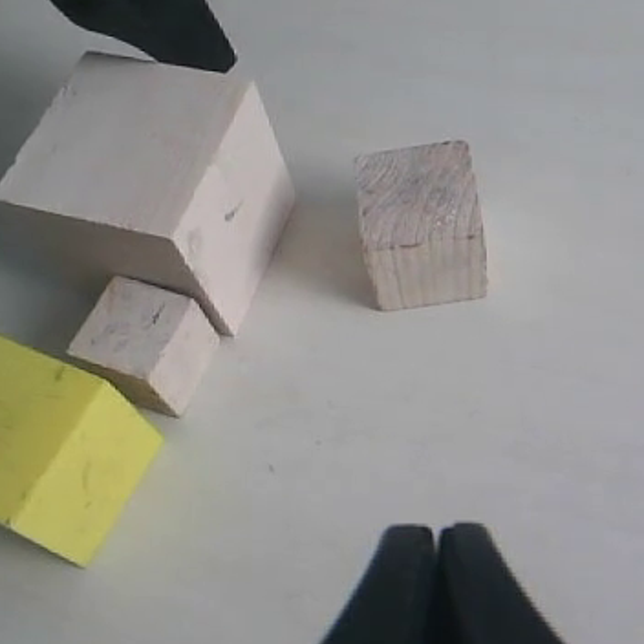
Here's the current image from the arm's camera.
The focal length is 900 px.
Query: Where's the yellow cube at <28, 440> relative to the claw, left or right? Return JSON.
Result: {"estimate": "left"}
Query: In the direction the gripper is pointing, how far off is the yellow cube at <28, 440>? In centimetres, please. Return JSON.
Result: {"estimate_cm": 19.3}
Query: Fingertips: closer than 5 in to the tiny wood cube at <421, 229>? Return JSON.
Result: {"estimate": false}
